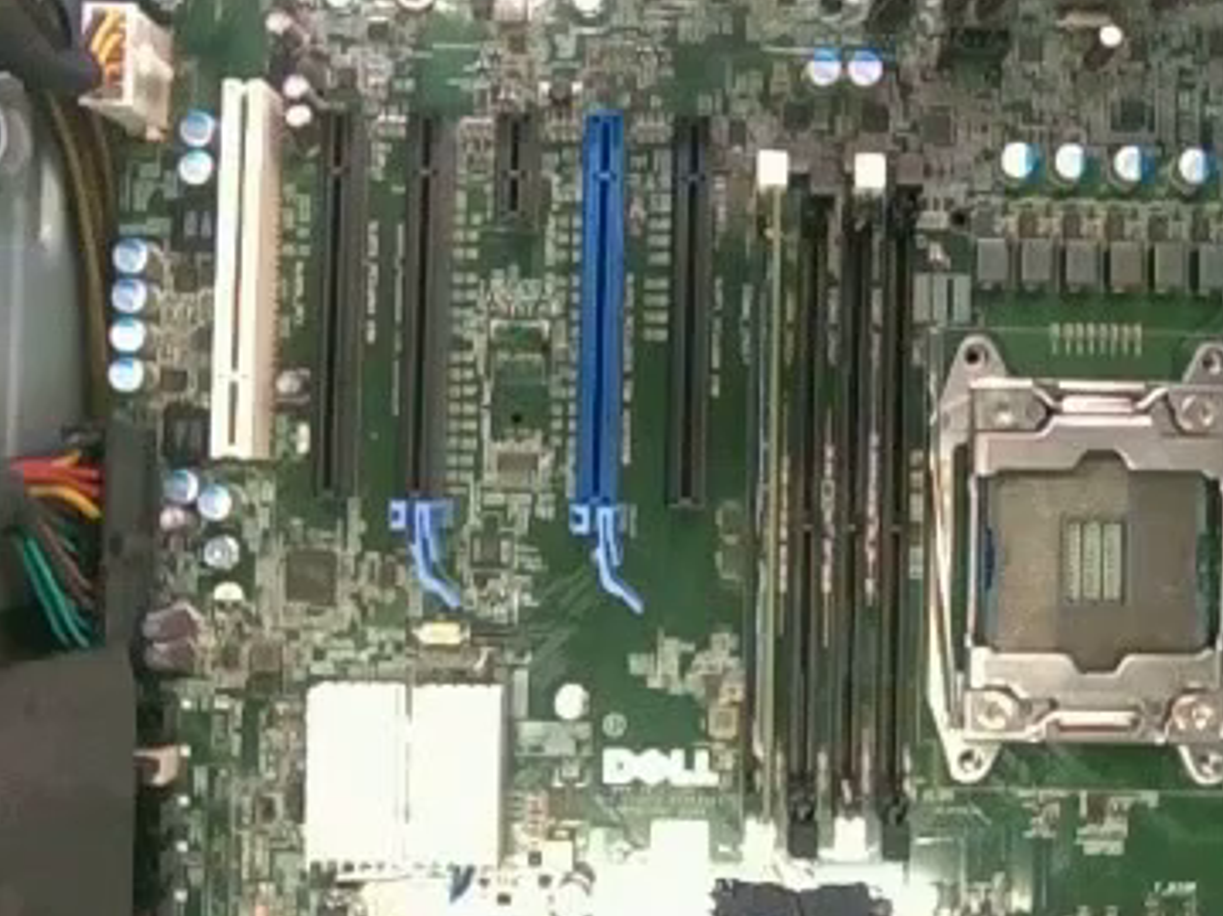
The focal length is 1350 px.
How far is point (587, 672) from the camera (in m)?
0.32
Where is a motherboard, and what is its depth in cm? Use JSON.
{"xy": [805, 413], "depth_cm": 31.9}
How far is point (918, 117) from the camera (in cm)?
32.2
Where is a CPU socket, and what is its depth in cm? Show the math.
Location: (1098, 618)
Endpoints: (1102, 383), (1102, 740)
Apparent size = 740 - 383 = 357 px
Real size ≈ 8.4 cm
Distance = focal length × real size / apparent size = 1350 × 8.4 / 357 = 31.8 cm
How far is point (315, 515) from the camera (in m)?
0.32
